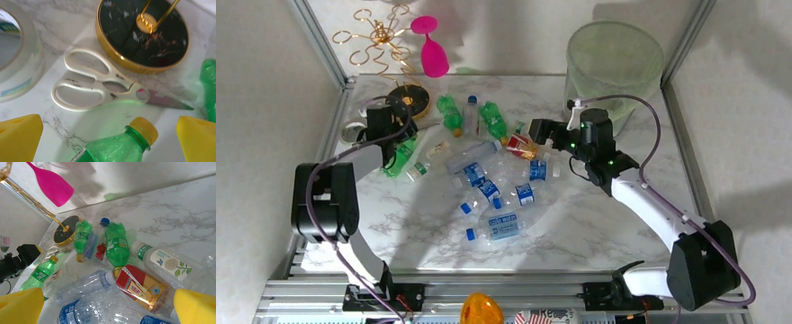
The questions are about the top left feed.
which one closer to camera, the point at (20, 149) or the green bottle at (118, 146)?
The point at (20, 149) is in front.
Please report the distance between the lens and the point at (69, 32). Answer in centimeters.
Estimated at 19.1 cm.
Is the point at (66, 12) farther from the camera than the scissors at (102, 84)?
Yes.
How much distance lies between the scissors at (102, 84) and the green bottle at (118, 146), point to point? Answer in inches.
Roughly 3.0 in.
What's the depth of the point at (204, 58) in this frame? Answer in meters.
Roughly 0.239 m.
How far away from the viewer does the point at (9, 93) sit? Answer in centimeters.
13.4 cm, roughly.
